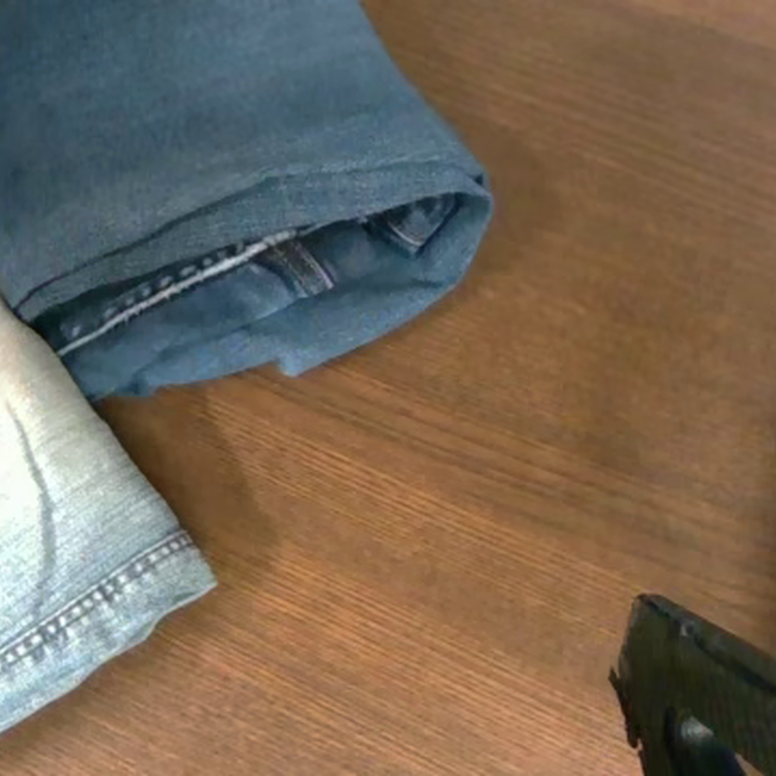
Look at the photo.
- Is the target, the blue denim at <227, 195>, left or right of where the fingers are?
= left
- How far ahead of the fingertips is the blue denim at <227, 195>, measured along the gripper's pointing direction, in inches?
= 7.4
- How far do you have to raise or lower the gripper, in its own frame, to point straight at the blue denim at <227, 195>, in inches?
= 0.9 up
